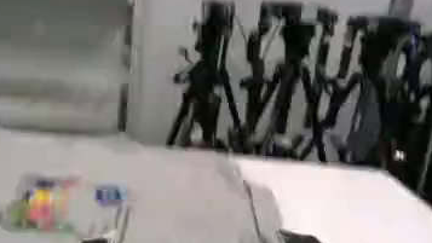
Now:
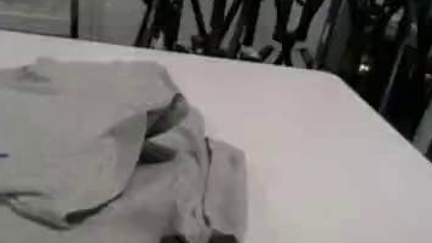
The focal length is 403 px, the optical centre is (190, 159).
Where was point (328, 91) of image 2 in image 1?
[384, 190]
